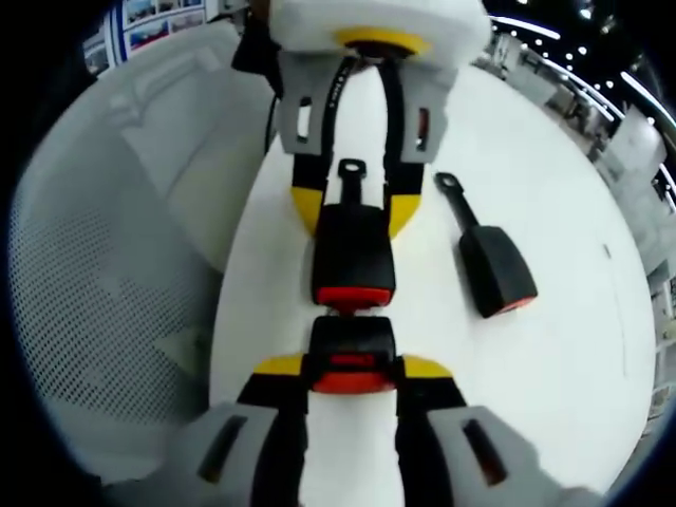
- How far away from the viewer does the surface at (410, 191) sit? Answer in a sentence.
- The camera sees the surface at (410, 191) at a depth of 5.2 inches.
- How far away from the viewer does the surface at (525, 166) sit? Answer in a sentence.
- The camera sees the surface at (525, 166) at a depth of 10.5 inches.
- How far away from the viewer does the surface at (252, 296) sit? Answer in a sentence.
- The camera sees the surface at (252, 296) at a depth of 5.8 inches.
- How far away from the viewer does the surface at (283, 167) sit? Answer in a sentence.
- The camera sees the surface at (283, 167) at a depth of 8.4 inches.
